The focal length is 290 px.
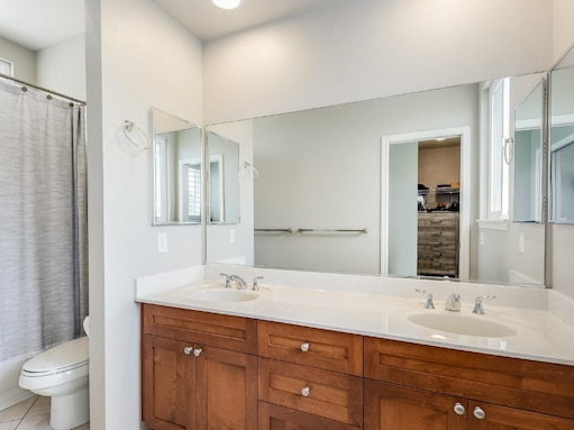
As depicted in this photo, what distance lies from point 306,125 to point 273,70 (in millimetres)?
455

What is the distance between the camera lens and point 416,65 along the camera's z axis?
1601 mm

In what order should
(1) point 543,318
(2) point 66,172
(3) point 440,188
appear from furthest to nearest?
(2) point 66,172, (3) point 440,188, (1) point 543,318

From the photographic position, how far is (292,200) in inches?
77.9

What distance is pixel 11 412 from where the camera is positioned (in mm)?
1986

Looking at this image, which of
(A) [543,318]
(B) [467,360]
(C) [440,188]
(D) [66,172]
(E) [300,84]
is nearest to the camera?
(B) [467,360]

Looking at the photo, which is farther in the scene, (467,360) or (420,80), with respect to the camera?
(420,80)

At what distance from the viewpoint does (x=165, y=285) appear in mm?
1854

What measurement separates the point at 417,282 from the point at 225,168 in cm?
151

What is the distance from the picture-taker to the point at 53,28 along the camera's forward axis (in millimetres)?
2331

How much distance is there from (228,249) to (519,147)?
6.05 feet

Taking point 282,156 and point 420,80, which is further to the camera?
point 282,156

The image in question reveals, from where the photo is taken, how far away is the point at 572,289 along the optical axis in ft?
3.83

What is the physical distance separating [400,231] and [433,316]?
0.49 m

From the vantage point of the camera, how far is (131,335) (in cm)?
168

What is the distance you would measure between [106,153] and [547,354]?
2.05m

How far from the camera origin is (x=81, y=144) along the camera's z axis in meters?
2.31

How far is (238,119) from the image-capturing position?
210 cm

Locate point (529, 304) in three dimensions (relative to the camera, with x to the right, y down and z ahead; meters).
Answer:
(1.17, 0.43, 1.38)

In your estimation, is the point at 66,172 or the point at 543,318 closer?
the point at 543,318

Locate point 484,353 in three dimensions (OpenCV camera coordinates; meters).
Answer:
(0.69, 0.48, 1.00)

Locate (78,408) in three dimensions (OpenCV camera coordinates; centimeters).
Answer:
(-131, 121, 183)

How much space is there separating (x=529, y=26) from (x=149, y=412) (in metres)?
2.85
